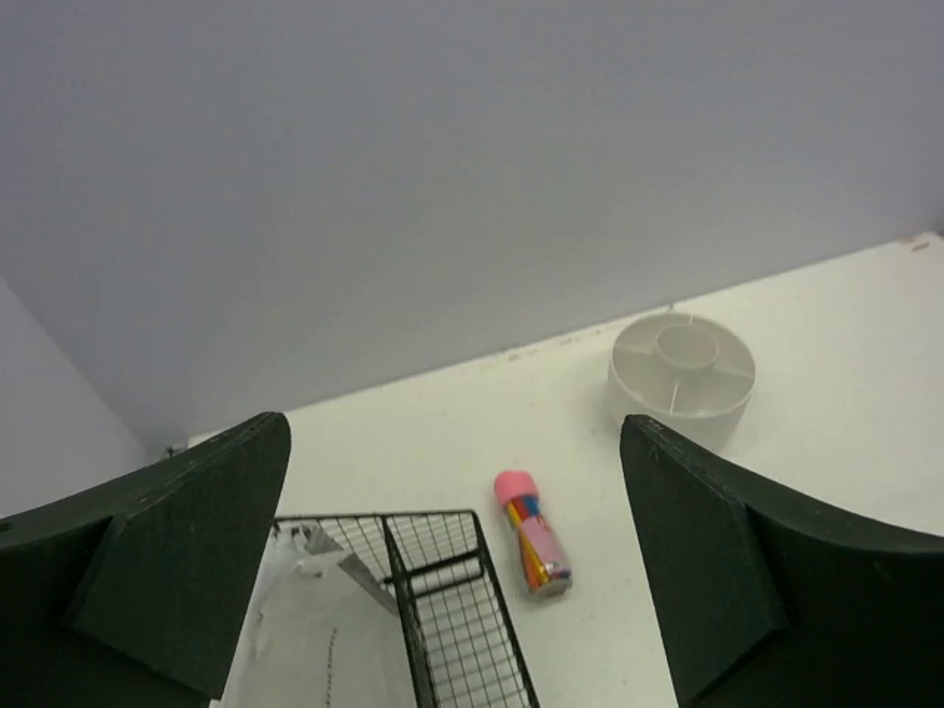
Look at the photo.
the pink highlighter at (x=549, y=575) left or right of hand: right
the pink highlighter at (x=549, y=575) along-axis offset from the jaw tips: 9.4 cm
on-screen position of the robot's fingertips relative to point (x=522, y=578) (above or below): above
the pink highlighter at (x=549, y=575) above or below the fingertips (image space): below
